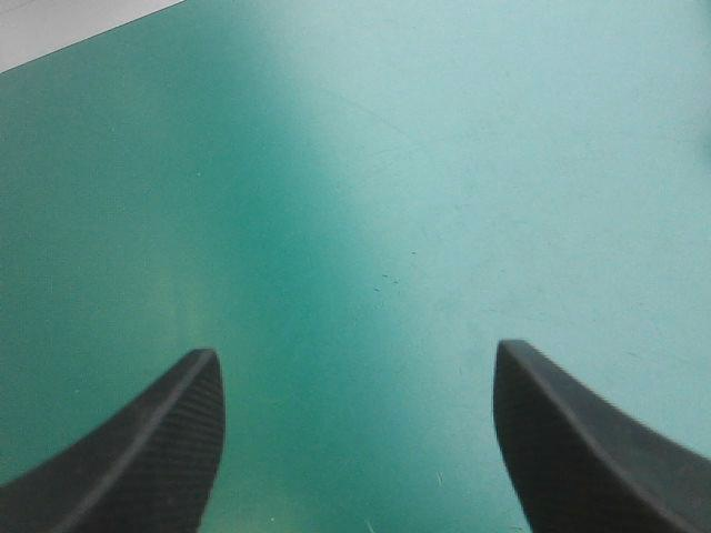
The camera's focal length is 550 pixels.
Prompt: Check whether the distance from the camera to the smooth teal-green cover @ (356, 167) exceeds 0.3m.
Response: yes

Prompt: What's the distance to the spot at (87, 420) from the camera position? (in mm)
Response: 426mm

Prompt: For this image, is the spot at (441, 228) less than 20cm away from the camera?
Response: no

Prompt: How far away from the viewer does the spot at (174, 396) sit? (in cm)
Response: 9.5cm

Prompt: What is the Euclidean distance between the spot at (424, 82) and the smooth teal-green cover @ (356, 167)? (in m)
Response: 0.108m

